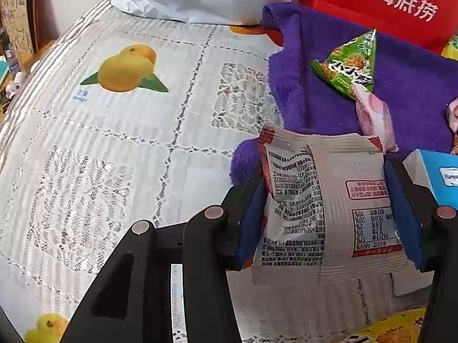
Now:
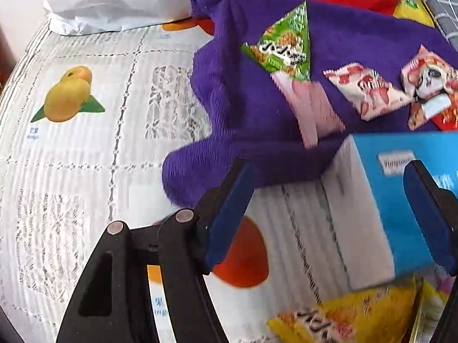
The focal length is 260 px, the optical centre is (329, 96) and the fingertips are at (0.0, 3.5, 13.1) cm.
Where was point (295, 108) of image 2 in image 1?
[366, 120]
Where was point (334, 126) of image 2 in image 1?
[393, 145]
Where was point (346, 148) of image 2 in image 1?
[411, 158]
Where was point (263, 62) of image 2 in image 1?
[332, 79]
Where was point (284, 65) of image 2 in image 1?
[351, 84]
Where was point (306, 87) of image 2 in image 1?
[380, 102]
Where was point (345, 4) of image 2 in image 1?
[402, 38]
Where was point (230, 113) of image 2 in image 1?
[306, 115]
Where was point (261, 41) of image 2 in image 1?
[329, 60]
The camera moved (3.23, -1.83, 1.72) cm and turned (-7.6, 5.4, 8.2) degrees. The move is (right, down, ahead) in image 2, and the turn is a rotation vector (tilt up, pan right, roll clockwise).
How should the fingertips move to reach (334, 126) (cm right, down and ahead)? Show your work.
Same point in image 1: (393, 145)
Lens distortion: too large to triangulate
Depth ≈ 20.4 cm
Right of the camera = (x - centre x) * depth / focal length = (334 - 329) * 20.4 / 260 = 0.4 cm
Down from the camera = (y - centre y) * depth / focal length = (126 - 96) * 20.4 / 260 = 2.4 cm
From the fingertips = (right, down, depth) - fingertips = (0.4, 2.4, 20.4) - (0.0, 3.5, 13.1) = (0.4, -1.1, 7.3) cm
Between the fingers? no
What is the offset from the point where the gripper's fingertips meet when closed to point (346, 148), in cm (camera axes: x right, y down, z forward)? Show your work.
Same point in image 1: (411, 158)
Lens distortion: too large to triangulate
Depth ≈ 15.1 cm
Right of the camera = (x - centre x) * depth / focal length = (346 - 329) * 15.1 / 260 = 1.0 cm
Down from the camera = (y - centre y) * depth / focal length = (148 - 96) * 15.1 / 260 = 3.0 cm
From the fingertips = (right, down, depth) - fingertips = (1.0, 3.0, 15.1) - (0.0, 3.5, 13.1) = (1.0, -0.5, 2.0) cm
Between the fingers? no
